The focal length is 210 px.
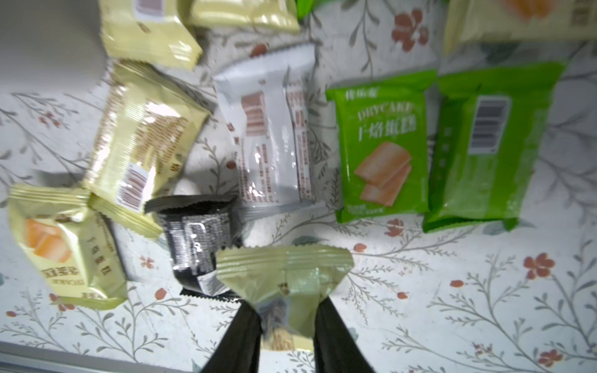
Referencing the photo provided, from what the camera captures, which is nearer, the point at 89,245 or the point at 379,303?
the point at 89,245

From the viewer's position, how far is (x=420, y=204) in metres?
0.12

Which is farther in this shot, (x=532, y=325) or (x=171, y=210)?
(x=532, y=325)

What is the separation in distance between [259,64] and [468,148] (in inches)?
4.50

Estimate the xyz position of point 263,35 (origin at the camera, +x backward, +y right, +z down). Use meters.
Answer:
(-0.113, -0.014, -0.074)

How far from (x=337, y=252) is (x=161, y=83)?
4.75 inches

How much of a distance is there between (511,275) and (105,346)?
31.1 cm

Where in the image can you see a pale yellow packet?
[284, 274]

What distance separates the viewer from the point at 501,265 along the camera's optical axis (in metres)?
0.14

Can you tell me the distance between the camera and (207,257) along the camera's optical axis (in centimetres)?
11.4

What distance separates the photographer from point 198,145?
0.13 metres

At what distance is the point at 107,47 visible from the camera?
110mm

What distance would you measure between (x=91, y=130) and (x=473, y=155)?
0.22 m

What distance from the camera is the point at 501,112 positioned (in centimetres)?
10.2

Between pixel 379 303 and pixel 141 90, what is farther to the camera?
pixel 379 303

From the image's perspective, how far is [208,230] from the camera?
108mm

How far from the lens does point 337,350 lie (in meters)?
0.06

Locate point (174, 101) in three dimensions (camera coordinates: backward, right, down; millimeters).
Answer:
(-113, -62, -41)
